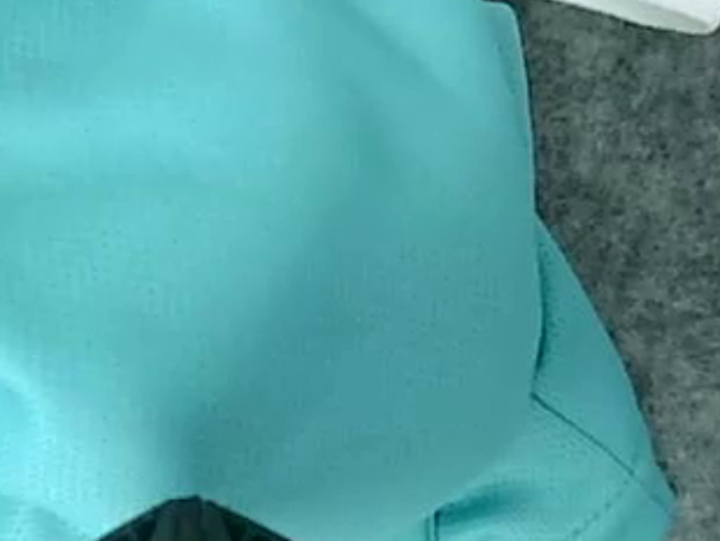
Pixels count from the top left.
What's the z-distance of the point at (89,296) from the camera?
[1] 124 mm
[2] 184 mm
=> [1]
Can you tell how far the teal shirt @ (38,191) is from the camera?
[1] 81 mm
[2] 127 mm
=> [2]
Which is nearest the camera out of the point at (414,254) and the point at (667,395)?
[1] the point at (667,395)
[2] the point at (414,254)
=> [2]
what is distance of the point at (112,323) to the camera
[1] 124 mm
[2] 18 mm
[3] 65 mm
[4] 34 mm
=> [1]
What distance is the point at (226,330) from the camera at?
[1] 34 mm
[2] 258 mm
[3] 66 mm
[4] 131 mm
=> [4]
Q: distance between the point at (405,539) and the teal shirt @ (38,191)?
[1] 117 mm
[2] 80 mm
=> [2]
